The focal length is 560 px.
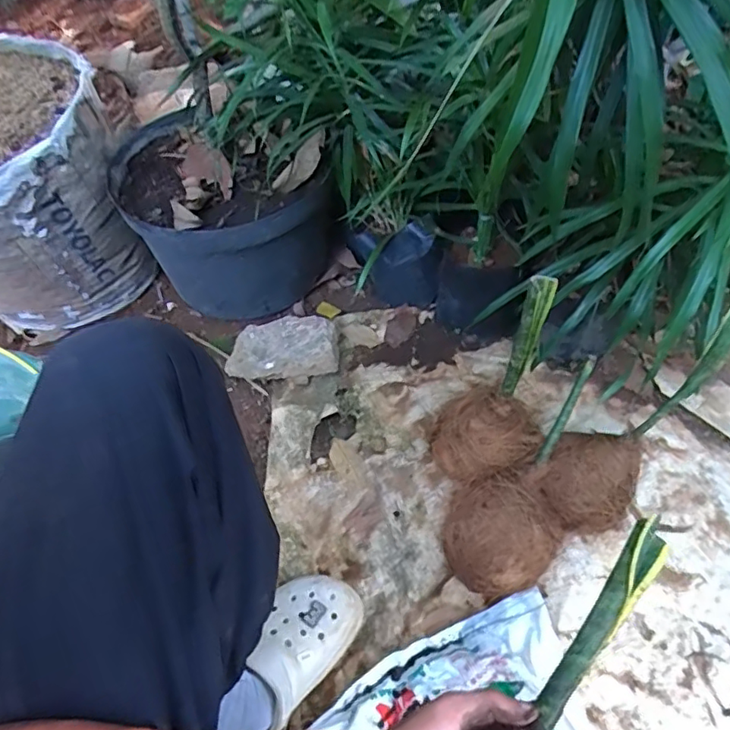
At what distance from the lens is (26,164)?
679 mm

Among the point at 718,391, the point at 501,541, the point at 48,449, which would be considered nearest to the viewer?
the point at 48,449

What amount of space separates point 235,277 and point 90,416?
53.4 cm

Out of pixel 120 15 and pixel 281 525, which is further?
pixel 120 15

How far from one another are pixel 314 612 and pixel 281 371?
13.60 inches

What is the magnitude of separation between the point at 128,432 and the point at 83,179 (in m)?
0.575

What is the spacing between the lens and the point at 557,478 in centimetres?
62.5

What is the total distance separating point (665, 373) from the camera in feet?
2.592

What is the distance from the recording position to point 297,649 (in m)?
0.583

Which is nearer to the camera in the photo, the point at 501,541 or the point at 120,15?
the point at 501,541

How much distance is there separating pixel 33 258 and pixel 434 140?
0.575m

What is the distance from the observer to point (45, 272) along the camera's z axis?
80.6 cm

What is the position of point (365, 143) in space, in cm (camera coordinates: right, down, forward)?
(0.1, -31.6, 79.9)

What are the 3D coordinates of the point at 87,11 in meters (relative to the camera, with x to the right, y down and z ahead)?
(-0.581, -0.741, 1.177)

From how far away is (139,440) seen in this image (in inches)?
13.06

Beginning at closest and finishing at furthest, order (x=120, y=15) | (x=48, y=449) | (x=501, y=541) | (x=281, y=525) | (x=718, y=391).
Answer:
(x=48, y=449)
(x=501, y=541)
(x=281, y=525)
(x=718, y=391)
(x=120, y=15)

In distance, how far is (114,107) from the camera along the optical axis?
3.647 feet

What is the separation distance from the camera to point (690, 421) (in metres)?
0.765

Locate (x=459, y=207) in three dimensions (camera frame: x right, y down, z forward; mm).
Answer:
(137, -229, 816)

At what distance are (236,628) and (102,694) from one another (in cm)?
12.7

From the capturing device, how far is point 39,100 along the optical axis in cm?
74.3

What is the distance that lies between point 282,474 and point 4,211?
1.577 feet

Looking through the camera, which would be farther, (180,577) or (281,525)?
(281,525)
